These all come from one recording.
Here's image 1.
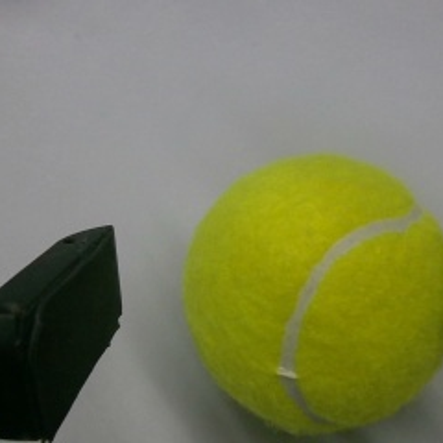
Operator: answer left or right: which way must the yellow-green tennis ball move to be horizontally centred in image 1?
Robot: left
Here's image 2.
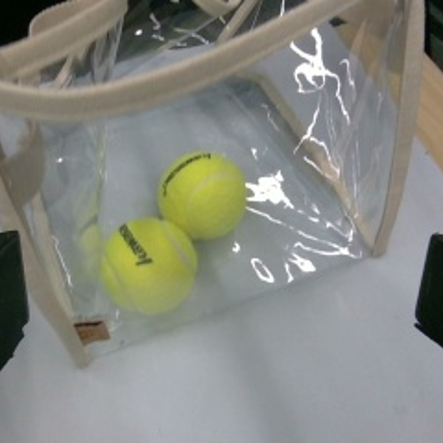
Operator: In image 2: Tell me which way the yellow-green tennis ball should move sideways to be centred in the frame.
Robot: right
